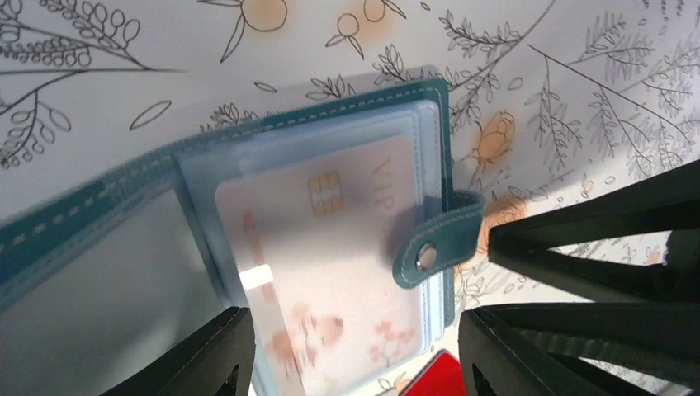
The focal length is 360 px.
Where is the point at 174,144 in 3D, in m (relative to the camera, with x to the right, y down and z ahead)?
(-0.044, -0.013, 0.087)

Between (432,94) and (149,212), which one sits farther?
(432,94)

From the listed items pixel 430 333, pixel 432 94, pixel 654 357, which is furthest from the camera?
pixel 430 333

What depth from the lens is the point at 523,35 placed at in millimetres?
123

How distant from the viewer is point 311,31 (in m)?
0.09

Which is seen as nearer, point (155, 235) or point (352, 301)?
point (155, 235)

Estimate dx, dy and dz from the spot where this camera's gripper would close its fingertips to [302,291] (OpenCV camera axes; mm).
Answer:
(-16, -8, 6)

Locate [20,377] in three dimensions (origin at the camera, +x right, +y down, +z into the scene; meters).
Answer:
(-0.078, 0.043, 0.084)

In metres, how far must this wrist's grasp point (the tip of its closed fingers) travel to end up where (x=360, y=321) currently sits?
0.02

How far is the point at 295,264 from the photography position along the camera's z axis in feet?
0.32

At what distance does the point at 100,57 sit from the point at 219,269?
0.185 feet

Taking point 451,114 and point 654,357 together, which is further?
point 451,114

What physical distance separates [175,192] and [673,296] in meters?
0.16

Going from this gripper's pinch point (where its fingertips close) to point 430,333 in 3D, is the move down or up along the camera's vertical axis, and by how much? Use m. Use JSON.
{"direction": "down", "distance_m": 0.018}

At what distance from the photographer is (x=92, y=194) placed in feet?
0.26

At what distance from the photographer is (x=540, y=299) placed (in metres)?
0.19

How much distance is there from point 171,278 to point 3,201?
0.04 m

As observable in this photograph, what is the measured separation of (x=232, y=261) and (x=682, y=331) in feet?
0.34

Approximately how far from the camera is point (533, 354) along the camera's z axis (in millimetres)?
66

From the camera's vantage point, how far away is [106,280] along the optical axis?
0.09 metres

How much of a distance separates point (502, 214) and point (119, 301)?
13.8 centimetres

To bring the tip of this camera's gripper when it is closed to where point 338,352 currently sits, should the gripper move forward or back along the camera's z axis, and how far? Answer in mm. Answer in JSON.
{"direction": "forward", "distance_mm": 21}

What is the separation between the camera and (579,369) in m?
0.10

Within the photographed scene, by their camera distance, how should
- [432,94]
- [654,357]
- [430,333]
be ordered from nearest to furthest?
[654,357] → [432,94] → [430,333]

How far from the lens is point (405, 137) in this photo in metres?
0.10

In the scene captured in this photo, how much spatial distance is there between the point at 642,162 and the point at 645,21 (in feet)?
0.24

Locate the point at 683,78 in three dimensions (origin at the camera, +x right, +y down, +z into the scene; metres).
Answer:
(0.163, -0.058, 0.174)
